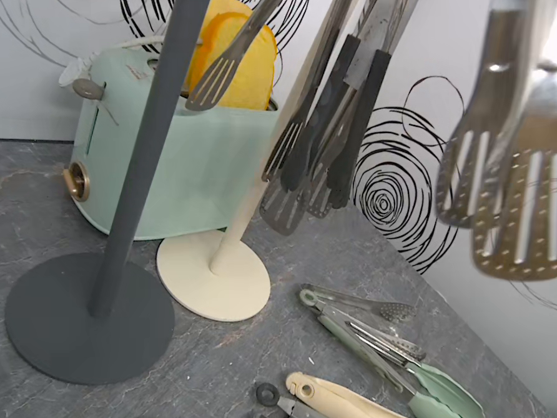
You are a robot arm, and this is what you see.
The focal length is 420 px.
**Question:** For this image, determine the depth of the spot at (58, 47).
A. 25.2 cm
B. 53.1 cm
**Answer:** B. 53.1 cm

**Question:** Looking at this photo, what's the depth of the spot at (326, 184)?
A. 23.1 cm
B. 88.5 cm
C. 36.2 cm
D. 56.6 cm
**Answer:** C. 36.2 cm

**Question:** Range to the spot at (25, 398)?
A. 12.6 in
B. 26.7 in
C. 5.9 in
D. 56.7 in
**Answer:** A. 12.6 in

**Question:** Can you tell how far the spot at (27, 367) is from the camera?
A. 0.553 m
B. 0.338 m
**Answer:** B. 0.338 m

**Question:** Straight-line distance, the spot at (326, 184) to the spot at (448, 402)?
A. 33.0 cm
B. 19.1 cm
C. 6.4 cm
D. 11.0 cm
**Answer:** A. 33.0 cm

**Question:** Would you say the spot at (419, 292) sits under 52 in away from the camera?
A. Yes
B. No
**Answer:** A. Yes

